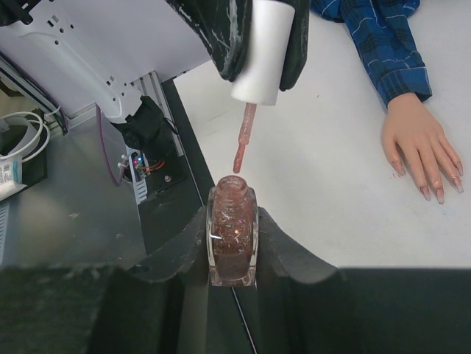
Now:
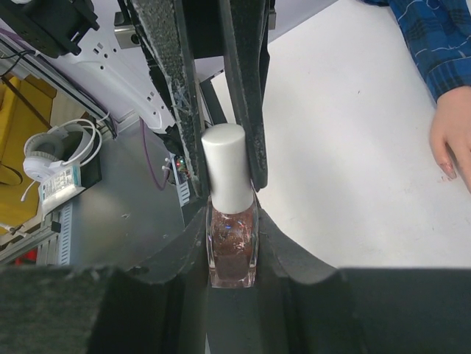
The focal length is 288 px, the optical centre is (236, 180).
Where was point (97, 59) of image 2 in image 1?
[51, 32]
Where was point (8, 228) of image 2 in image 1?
out of view
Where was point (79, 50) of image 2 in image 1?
[31, 19]
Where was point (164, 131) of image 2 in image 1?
[124, 120]
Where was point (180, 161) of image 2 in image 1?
[138, 158]
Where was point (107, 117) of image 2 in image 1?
[58, 111]
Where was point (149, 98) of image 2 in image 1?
[108, 82]
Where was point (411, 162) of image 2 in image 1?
[366, 160]
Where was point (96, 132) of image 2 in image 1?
[44, 127]
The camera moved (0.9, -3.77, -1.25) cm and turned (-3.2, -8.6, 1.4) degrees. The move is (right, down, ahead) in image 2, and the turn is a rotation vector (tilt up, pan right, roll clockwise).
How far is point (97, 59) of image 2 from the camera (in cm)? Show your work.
Match in image 1: (51, 32)
Lens distortion: small
Without the rotation = (51, 32) rotated by (3.2, 8.6, -1.4) degrees = (99, 28)
Disparity in y = 28 - 59 = -31 px
Pixels from centre = 28 - 180 = -152 px
Depth = (focal length · move down - pixels from centre · move ahead) / disparity = (288 · (-3.77) - (-152) · (-1.25)) / (-31) = (-1085.76 - 190) / (-31) = -1275.76 / (-31) = 41.2 cm
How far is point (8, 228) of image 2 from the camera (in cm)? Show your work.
Match in image 1: out of view, so can't triangulate
Depth ≈ 227.9 cm
